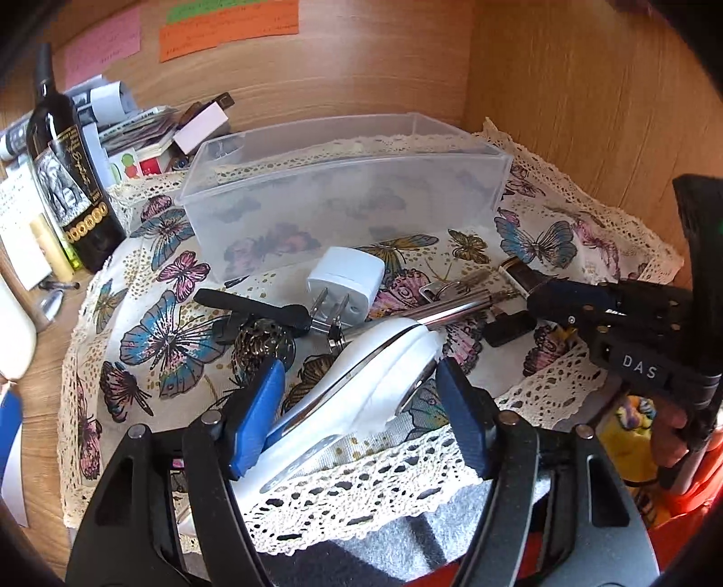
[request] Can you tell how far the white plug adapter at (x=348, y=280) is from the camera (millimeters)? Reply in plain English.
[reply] I'd estimate 142 millimetres.
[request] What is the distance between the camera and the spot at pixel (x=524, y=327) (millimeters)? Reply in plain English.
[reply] 159 millimetres or so.
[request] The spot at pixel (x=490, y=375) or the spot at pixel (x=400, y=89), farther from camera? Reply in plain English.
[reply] The spot at pixel (x=400, y=89) is deeper.
